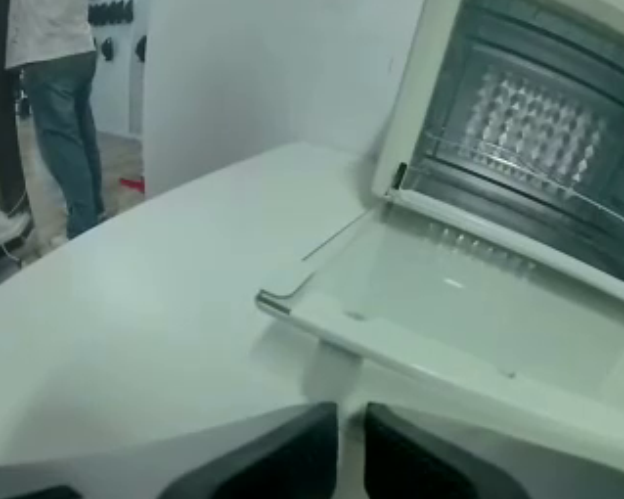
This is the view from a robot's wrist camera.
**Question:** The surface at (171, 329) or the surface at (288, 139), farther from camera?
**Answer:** The surface at (288, 139)

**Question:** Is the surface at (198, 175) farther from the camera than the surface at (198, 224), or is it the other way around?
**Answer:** The surface at (198, 175)

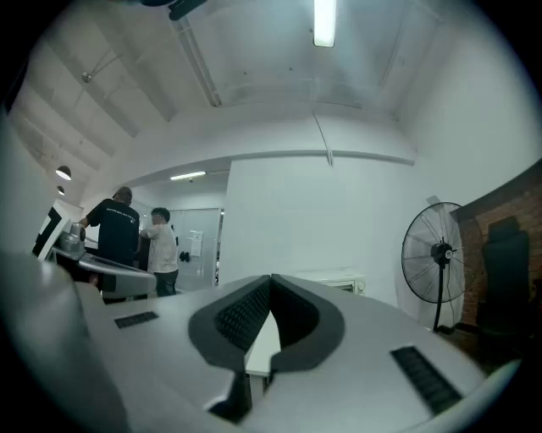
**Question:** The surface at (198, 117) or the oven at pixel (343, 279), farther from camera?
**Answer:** The surface at (198, 117)

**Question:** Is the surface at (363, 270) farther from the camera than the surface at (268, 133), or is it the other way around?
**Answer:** The surface at (268, 133)

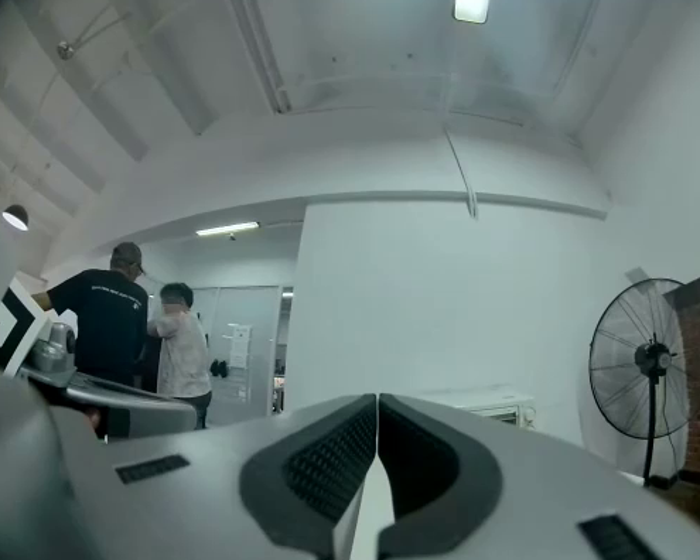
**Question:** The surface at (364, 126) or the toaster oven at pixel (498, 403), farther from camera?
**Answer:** The surface at (364, 126)

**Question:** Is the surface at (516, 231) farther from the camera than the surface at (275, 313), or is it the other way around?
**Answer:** The surface at (275, 313)

